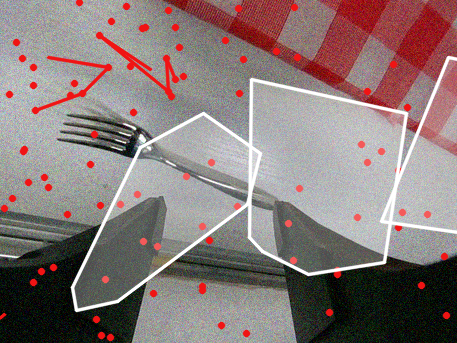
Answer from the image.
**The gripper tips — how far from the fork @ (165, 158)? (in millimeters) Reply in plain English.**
I'd put it at 89 mm.

